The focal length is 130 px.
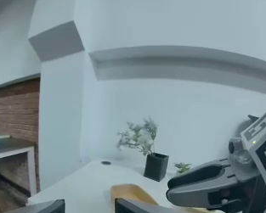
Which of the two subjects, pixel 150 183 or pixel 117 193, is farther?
pixel 150 183

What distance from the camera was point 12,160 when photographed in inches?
41.64

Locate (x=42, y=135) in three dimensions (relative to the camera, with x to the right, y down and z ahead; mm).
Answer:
(-684, 200, 800)

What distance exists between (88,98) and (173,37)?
65.0cm

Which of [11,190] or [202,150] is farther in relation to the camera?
[11,190]

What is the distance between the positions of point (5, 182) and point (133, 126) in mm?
2085

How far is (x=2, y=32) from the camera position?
3.770 feet

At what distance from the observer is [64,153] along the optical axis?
0.75 m

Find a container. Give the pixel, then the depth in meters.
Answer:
[133,193], 0.414 meters

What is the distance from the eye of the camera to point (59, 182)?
0.40 m

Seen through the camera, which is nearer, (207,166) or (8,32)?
(207,166)

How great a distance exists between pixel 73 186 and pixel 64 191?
0.05 meters

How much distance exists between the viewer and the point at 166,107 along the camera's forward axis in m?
0.88

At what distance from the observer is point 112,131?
908 millimetres

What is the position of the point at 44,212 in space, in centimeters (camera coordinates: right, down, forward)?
(-5.2, 6.6, 5.0)

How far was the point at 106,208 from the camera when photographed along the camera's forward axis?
1.043 feet

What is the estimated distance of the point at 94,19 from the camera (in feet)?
2.84

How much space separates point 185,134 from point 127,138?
0.42 m
